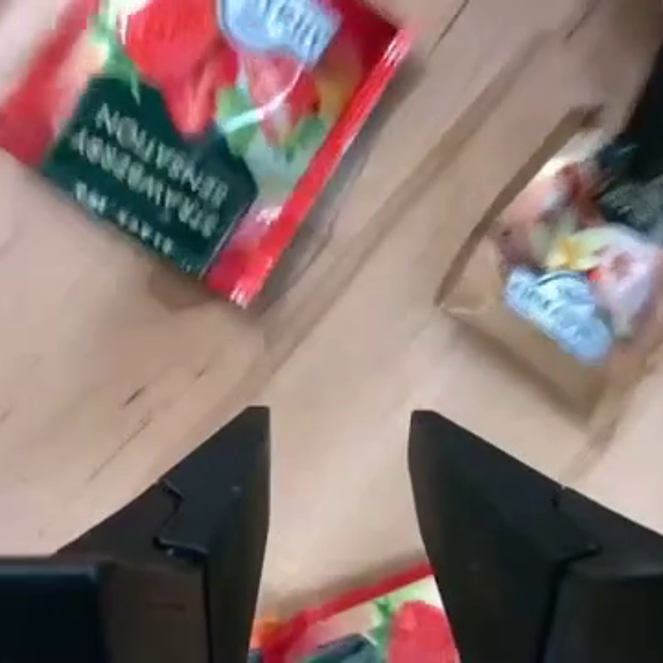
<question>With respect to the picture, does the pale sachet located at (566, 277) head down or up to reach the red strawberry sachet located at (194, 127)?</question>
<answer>up</answer>
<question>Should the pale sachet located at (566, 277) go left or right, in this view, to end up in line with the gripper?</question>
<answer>left</answer>
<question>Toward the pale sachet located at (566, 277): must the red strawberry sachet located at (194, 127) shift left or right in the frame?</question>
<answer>right</answer>
